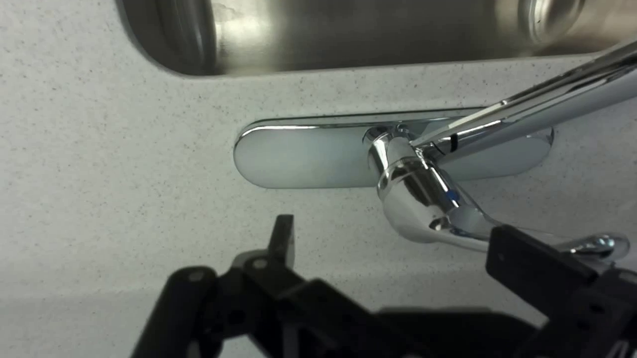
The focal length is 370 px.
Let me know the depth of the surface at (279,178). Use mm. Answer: Around 300 mm
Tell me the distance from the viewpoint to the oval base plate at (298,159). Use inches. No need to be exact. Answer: Around 12 in
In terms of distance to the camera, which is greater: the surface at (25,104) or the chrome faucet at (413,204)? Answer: The surface at (25,104)
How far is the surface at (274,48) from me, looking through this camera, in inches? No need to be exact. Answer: Around 16 in
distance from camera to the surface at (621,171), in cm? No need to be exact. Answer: Around 32 cm
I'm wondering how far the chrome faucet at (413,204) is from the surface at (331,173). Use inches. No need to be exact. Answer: Around 4 in
